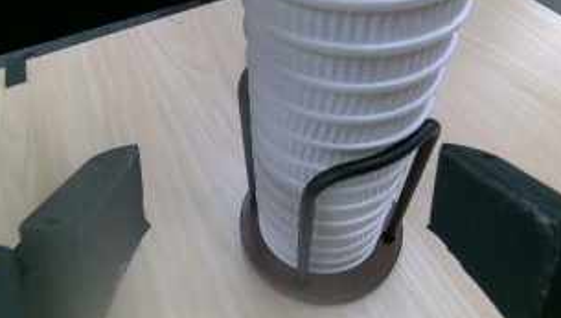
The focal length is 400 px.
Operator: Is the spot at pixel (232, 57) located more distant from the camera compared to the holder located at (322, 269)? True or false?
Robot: True
